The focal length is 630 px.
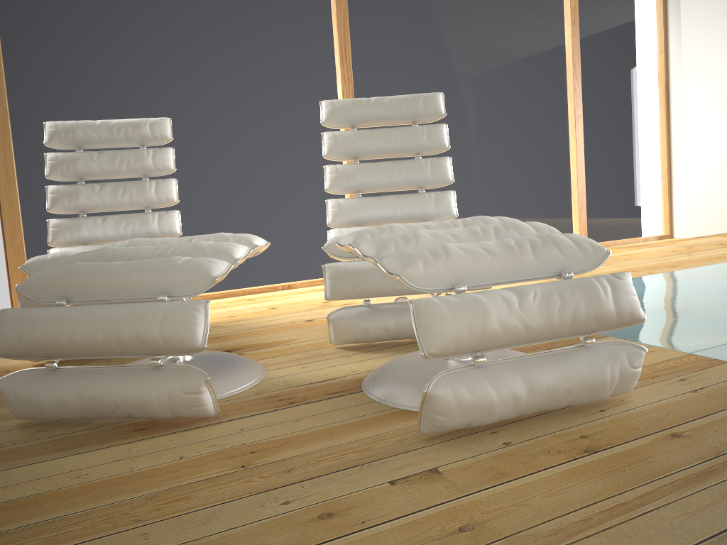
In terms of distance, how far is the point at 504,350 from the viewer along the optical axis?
5.86 feet

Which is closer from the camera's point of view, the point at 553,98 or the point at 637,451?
the point at 637,451

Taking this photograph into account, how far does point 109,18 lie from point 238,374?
7.70 feet

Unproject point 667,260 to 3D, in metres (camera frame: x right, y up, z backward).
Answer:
(1.87, -0.04, -3.86)

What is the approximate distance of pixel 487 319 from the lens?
128 centimetres

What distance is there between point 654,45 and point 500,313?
15.1ft

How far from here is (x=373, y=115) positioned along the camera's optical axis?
282cm

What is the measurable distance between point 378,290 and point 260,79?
6.63ft

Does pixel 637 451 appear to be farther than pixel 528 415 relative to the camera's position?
No

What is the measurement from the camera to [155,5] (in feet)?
11.1

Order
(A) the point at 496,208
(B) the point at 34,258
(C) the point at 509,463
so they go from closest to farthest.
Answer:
(C) the point at 509,463 → (B) the point at 34,258 → (A) the point at 496,208

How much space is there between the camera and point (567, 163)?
15.4ft

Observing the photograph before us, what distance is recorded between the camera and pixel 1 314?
1.58 m

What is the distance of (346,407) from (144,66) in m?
2.54

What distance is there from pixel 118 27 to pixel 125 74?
9.6 inches

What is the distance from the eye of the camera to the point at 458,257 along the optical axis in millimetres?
1402

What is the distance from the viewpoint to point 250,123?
3630mm

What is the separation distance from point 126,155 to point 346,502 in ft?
7.53

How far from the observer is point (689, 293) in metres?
2.73

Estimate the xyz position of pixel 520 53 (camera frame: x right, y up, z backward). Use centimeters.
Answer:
(111, 141, -445)

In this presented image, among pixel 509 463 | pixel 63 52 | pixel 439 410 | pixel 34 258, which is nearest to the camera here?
pixel 509 463

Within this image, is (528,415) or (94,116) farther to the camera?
(94,116)

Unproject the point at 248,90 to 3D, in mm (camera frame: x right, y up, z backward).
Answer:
(-659, 938, -3616)
